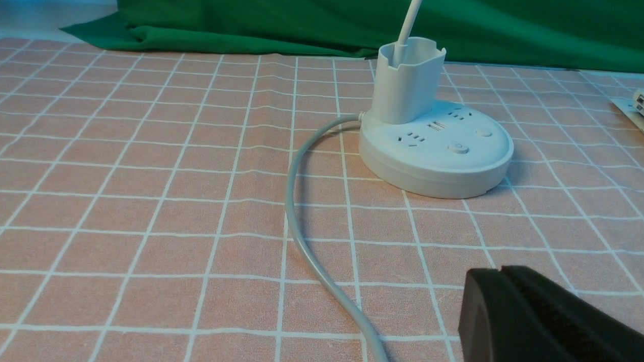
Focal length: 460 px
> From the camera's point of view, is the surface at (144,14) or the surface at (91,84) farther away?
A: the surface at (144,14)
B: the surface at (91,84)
A
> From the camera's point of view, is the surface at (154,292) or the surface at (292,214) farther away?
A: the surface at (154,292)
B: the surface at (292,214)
B
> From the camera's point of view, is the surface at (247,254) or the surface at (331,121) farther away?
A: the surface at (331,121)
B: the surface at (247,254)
A
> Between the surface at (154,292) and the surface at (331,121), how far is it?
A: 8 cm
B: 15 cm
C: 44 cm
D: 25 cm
D
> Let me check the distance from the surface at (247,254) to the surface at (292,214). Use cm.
5 cm.
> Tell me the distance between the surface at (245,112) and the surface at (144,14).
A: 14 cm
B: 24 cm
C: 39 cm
B
